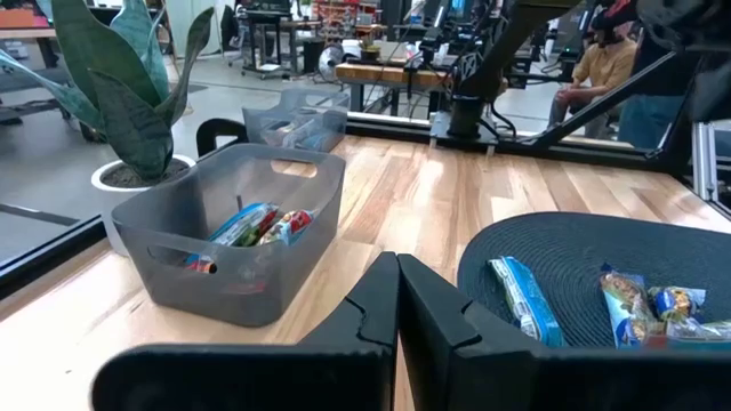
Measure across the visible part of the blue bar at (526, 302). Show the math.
Real size ≈ 3.0 cm
Endpoints: (512, 310), (543, 294)
Apparent size = √((543 - 512)² + (310 - 294)²) = 35 px
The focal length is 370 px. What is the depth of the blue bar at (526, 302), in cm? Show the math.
Distance = focal length · real size / apparent size = 370 · 3.0 / 35 = 31.7 cm
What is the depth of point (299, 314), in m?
0.314
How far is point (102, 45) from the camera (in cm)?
26.2
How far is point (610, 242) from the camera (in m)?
0.432
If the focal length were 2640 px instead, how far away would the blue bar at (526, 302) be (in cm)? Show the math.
Distance = focal length · real size / apparent size = 2640 · 3.0 / 35 = 226.3 cm
